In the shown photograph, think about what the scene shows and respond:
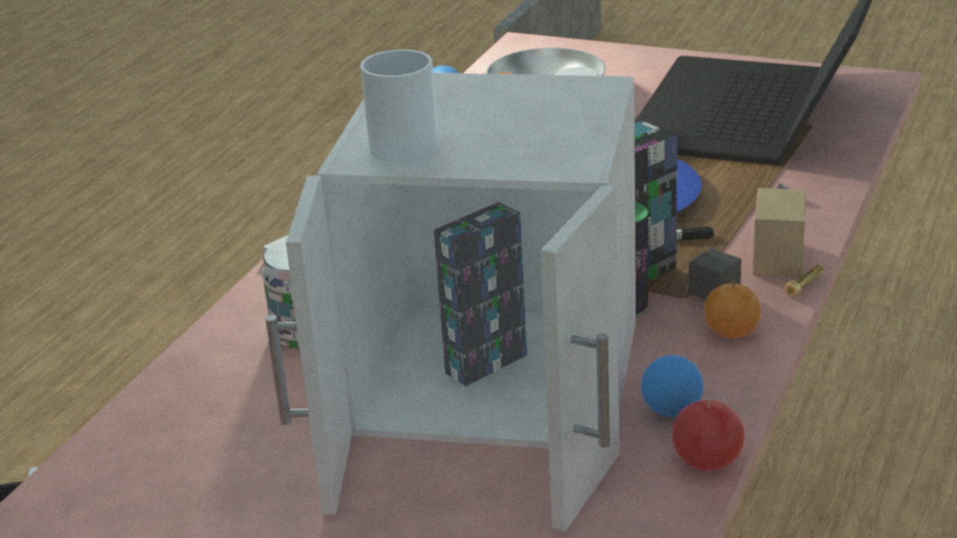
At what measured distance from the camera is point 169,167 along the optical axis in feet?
13.713

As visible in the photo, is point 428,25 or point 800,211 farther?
point 428,25

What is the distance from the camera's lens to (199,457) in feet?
5.315

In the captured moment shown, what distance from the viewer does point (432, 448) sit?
161.0 cm

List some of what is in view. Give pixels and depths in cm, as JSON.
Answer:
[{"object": "plug", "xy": [695, 233], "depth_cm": 196.2}, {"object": "ball", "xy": [671, 385], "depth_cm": 159.4}]

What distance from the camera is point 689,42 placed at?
4.758 meters

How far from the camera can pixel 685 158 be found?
2.178 meters

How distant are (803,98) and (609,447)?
0.951m

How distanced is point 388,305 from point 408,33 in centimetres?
331.6

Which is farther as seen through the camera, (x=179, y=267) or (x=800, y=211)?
(x=179, y=267)

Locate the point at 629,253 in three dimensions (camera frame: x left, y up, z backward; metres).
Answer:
(-0.166, 0.017, -1.684)

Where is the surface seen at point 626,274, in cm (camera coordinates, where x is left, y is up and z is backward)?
(-16.2, -0.6, -166.8)

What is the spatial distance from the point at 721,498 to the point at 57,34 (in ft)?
13.533

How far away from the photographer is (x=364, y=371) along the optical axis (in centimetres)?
166.0

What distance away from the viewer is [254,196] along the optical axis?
157.06 inches

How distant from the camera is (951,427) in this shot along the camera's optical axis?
2946mm

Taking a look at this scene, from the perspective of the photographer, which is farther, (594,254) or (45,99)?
(45,99)

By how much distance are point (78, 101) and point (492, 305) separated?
127.75 inches
